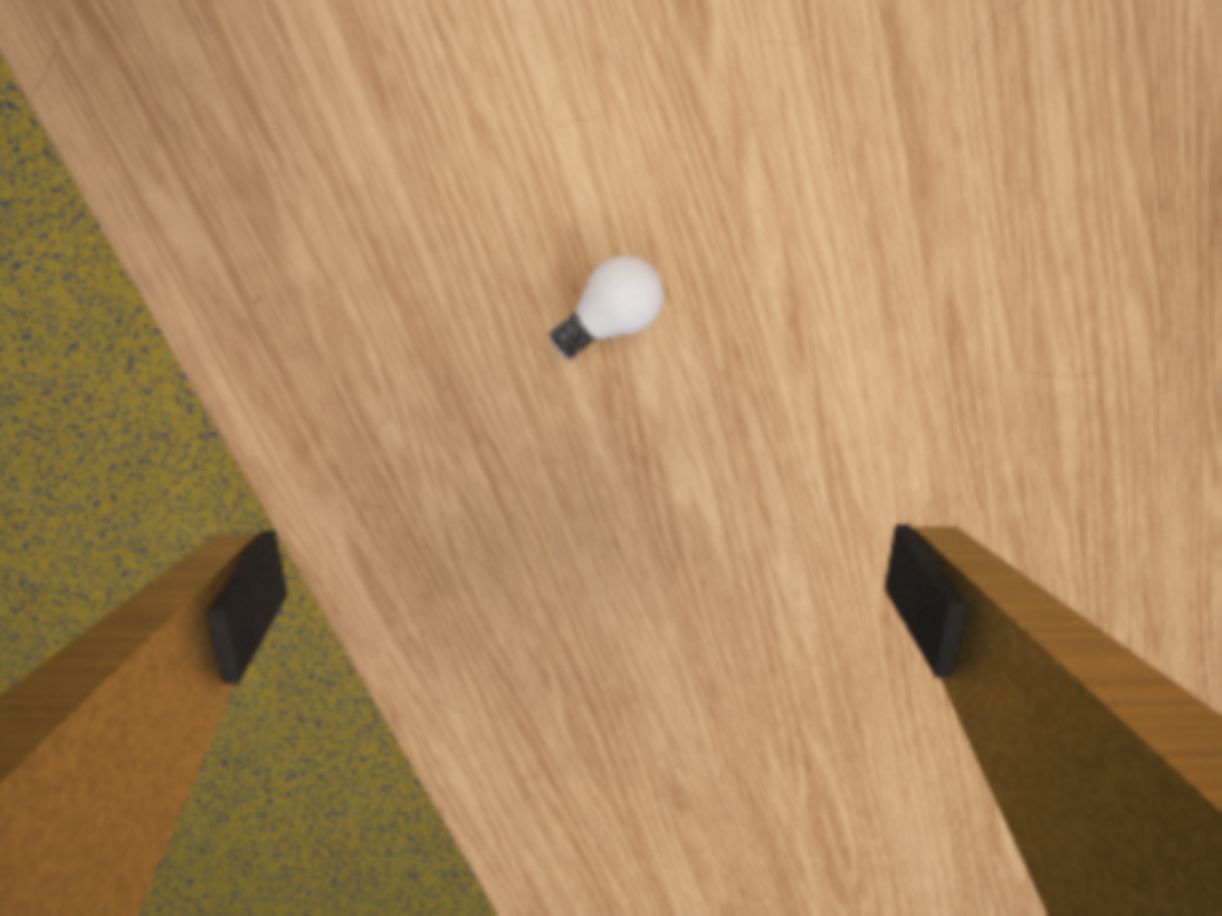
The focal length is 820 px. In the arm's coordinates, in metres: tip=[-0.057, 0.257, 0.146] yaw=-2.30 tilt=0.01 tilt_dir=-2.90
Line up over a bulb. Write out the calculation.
Bulb: at (611, 304)
Where the gripper would land: (574, 246)
Gap right in the image ≈ 0.012 m
Gap up in the image ≈ -0.015 m
Image right, in the arm's axes = (cos(yaw), sin(yaw)) = (cos(-2.30), sin(-2.30)) = (-0.666, -0.746)
Image up, in the arm's axes = (-sin(yaw), cos(yaw)) = (0.746, -0.666)
Move = gap right × image right + gap up × image up = 0.012 × (-0.666, -0.746) + (-0.015) × (0.746, -0.666) = (-0.019, 0.001) m
New position = tip + move = (-0.057, 0.257) + (-0.019, 0.001) = (-0.076, 0.258) m
Length of the move = √((-0.019)² + 0.001²) = 0.019 m
Already lined up (within 0.02 m)? 0.019 < 0.02, so yes
